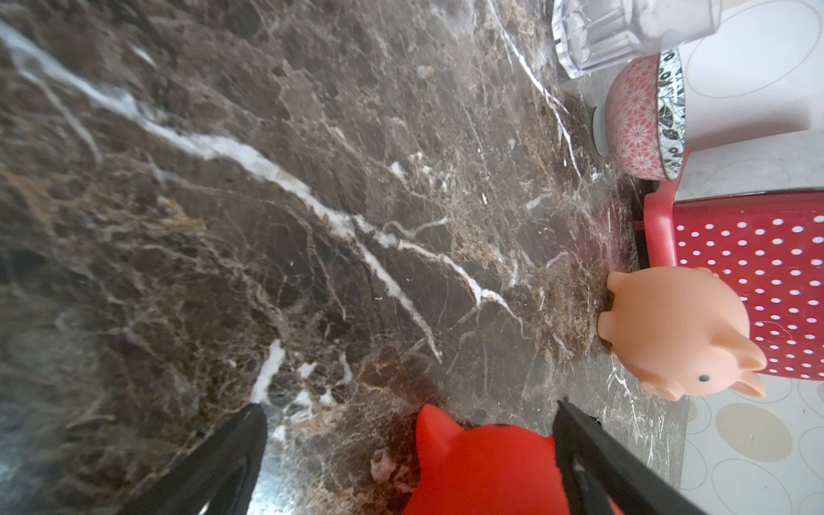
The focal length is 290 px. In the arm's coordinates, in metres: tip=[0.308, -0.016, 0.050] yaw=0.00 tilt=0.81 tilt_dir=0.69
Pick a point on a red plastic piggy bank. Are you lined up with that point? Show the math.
Red plastic piggy bank: at (490, 471)
Where the gripper would land if lowered straight down: (348, 379)
Gap right in the picture ≈ 0.041 m
Gap up in the picture ≈ -0.032 m
Picture right, in the arm's axes = (cos(yaw), sin(yaw)) = (cos(0.00), sin(0.00)) = (1.000, 0.000)
Picture up, in the arm's axes = (-sin(yaw), cos(yaw)) = (0.000, 1.000)
Move = gap right × picture right + gap up × picture up = 0.041 × (1.000, 0.000) + (-0.032) × (0.000, 1.000) = (0.041, -0.032) m
New position = tip + move = (0.308, -0.016) + (0.041, -0.032) = (0.349, -0.048) m
Length of the move = √(0.041² + (-0.032)²) = 0.052 m
Lined up (within 0.02 m)? 0.052 ≥ 0.02, so no
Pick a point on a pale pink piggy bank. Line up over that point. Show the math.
Pale pink piggy bank: at (676, 322)
Where the gripper would land if lowered straight down: (348, 379)
Gap right in the picture ≈ 0.286 m
Gap up in the picture ≈ -0.004 m
Picture right, in the arm's axes = (cos(yaw), sin(yaw)) = (cos(0.00), sin(0.00)) = (1.000, 0.000)
Picture up, in the arm's axes = (-sin(yaw), cos(yaw)) = (0.000, 1.000)
Move = gap right × picture right + gap up × picture up = 0.286 × (1.000, 0.000) + (-0.004) × (0.000, 1.000) = (0.286, -0.004) m
New position = tip + move = (0.308, -0.016) + (0.286, -0.004) = (0.594, -0.020) m
Length of the move = √(0.286² + (-0.004)²) = 0.286 m
Lined up to begin with (within 0.02 m)? 0.286 ≥ 0.02, so no
